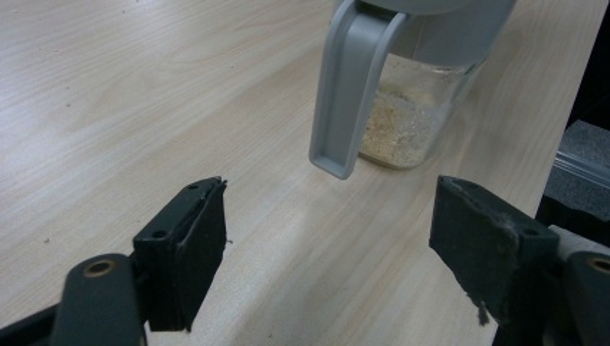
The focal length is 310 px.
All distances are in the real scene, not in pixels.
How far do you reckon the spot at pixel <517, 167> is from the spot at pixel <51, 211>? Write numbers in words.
Twenty-six centimetres
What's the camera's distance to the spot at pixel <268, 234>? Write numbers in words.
Fifteen centimetres
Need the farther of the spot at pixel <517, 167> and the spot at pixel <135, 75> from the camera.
The spot at pixel <135, 75>
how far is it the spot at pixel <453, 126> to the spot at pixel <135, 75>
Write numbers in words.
Twenty-three centimetres
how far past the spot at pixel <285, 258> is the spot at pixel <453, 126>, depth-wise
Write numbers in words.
Six centimetres
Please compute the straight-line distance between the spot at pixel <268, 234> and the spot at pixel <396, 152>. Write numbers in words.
Eight centimetres
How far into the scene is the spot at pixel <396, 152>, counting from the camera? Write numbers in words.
Seventeen centimetres
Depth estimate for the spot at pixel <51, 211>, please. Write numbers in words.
Fifteen centimetres
